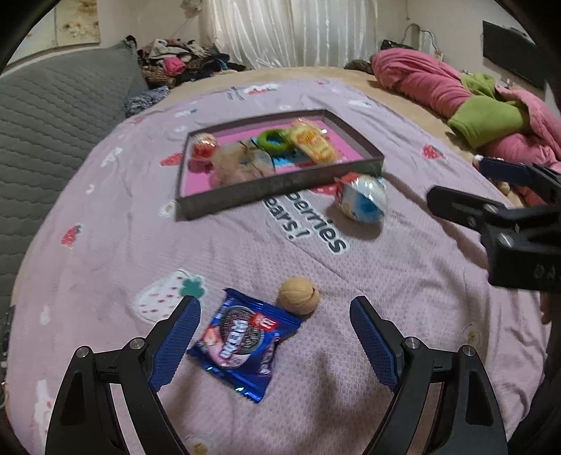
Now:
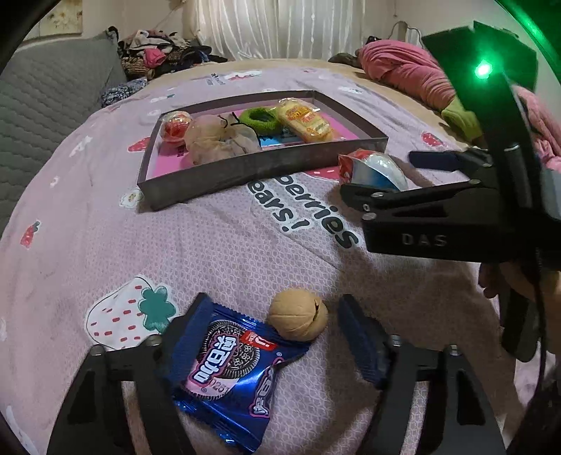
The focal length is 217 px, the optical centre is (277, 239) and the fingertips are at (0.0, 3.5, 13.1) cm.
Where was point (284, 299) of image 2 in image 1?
[290, 282]
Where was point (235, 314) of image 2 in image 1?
[247, 299]
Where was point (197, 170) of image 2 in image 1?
[223, 190]
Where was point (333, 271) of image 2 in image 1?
[323, 269]
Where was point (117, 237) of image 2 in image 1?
[160, 241]
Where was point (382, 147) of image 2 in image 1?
[379, 165]
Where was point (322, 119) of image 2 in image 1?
[326, 143]
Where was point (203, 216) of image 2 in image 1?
[229, 225]
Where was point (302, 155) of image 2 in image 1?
[308, 176]
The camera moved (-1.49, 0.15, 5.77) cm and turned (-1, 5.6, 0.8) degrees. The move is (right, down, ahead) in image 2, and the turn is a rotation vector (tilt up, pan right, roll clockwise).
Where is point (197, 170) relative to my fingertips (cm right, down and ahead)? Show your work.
Same point in image 1: (223, 190)
Lens distortion: too large to triangulate
Estimated depth ~ 19.2 cm
Right of the camera ~ -7.7 cm
Down from the camera ~ -6.7 cm
From the fingertips = (right, down, depth) - fingertips = (-7.7, -6.7, 19.2) - (0.0, 3.5, 13.1) = (-7.7, -10.2, 6.1) cm
Would the fingertips close on that exact spot? no
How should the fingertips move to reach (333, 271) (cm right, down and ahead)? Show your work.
Same point in image 1: (323, 269)
Lens distortion: small
Corrected for the turn = (323, 269) rotated by (1, -5.6, -0.8) degrees = (302, 264)
Parallax in x = 302 - 333 = -31 px
Pixels from centre = 302 - 277 = 25 px
Depth = (focal length * move right - pixels from centre * move ahead) / parallax = (217 * (-1.49) - 25 * 5.77) / (-31) = (-323.33 - 144.25) / (-31) = -467.58 / (-31) = 15.1 cm
Right of the camera = (x - centre x) * depth / focal length = (333 - 277) * 15.1 / 217 = 3.9 cm
Down from the camera = (y - centre y) * depth / focal length = (271 - 239) * 15.1 / 217 = 2.2 cm
From the fingertips = (right, down, depth) - fingertips = (3.9, 2.2, 15.1) - (0.0, 3.5, 13.1) = (3.9, -1.3, 2.0) cm
Would the fingertips close on that exact spot? no
